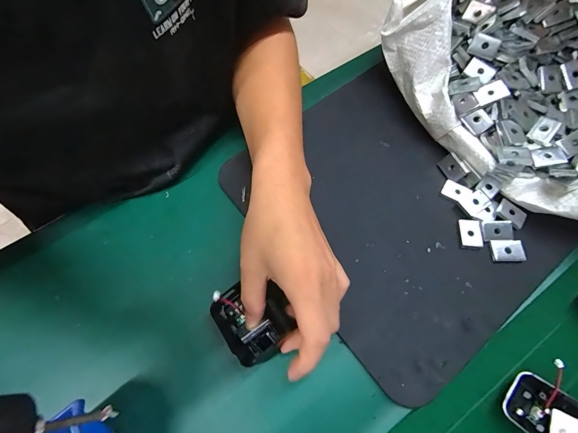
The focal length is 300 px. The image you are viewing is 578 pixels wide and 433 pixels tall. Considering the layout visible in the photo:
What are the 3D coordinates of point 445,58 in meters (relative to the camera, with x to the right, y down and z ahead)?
(0.165, -0.167, 0.312)

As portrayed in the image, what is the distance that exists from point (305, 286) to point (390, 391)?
0.12 meters

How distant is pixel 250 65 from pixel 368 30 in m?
1.59

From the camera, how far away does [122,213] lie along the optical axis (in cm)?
32.2

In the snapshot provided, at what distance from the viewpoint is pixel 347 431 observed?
0.24 meters

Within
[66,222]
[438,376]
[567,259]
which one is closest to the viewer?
[438,376]

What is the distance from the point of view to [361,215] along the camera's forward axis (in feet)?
1.03

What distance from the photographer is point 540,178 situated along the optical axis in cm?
28.3

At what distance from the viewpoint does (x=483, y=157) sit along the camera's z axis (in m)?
0.30

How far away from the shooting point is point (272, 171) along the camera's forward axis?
235 mm

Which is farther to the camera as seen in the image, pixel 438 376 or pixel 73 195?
pixel 73 195

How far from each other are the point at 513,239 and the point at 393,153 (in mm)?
147

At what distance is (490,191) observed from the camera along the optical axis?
30.4 centimetres

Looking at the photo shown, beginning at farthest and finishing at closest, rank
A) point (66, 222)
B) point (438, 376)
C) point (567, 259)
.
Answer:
point (66, 222) > point (567, 259) > point (438, 376)

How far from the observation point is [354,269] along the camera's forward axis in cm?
28.8

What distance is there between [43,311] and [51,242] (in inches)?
2.80

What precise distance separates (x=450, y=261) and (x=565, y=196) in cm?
11.9

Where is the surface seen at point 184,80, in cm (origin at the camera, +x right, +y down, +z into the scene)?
(-9.6, -12.4, 27.1)

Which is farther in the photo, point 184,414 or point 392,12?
point 392,12

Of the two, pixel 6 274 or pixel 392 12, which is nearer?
pixel 6 274

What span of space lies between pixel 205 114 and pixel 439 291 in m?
0.30

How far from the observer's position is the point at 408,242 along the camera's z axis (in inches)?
11.68

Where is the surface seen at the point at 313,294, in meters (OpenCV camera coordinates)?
(0.017, 0.055, 0.208)
